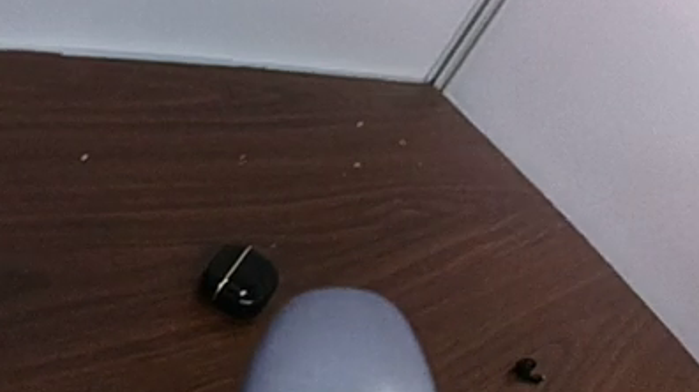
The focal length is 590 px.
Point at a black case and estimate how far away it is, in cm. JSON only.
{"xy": [239, 279], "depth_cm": 36.0}
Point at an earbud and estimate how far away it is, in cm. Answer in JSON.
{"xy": [525, 373], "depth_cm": 45.3}
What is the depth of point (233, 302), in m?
0.353
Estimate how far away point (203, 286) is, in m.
0.361
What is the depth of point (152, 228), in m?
0.386
